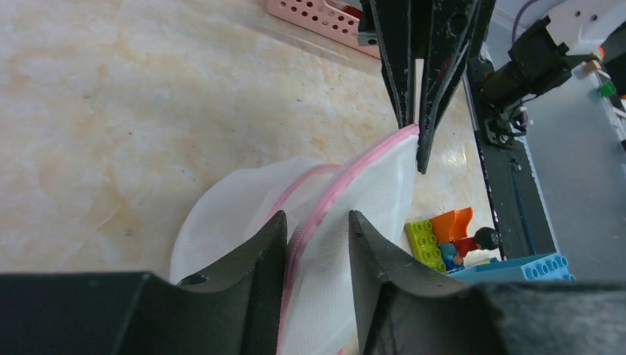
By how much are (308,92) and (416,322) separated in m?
0.36

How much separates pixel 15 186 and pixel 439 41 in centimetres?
29.4

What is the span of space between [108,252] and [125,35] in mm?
211

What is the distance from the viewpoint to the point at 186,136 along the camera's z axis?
0.30 meters

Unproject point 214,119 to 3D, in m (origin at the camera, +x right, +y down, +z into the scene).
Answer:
(-0.103, -0.058, 0.317)

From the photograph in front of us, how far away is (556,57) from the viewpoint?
0.43 metres

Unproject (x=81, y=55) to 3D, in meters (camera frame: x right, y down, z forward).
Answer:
(-0.212, -0.109, 0.283)

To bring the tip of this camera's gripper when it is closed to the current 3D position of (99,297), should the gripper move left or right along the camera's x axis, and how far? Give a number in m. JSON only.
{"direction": "left", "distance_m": 0.022}

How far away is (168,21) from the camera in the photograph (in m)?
0.34

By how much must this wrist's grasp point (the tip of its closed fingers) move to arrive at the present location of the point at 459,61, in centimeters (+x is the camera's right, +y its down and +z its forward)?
(8.2, -8.7, 3.6)

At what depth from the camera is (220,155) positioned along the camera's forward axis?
12.01 inches

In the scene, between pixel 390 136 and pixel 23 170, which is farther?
pixel 23 170

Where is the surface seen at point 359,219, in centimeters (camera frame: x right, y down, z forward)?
(1.7, 1.7, 12.9)

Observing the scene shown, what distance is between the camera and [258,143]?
32.9cm

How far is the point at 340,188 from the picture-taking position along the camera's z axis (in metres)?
0.13

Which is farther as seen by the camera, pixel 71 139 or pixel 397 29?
pixel 71 139

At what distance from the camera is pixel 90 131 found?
0.26m

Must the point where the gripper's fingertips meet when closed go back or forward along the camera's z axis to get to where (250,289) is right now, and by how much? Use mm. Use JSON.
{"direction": "back", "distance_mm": 87}

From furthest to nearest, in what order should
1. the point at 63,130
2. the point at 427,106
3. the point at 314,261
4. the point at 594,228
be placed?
the point at 594,228 > the point at 63,130 > the point at 427,106 > the point at 314,261

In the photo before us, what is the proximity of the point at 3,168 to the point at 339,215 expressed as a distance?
0.834 feet

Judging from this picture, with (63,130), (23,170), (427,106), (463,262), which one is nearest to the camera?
(427,106)

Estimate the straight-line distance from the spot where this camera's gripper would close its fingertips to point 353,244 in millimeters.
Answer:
39

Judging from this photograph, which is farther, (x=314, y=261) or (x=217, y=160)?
(x=217, y=160)

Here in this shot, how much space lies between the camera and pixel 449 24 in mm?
146

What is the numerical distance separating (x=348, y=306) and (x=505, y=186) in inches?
17.00

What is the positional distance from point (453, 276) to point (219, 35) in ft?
1.20

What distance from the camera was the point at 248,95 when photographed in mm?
347
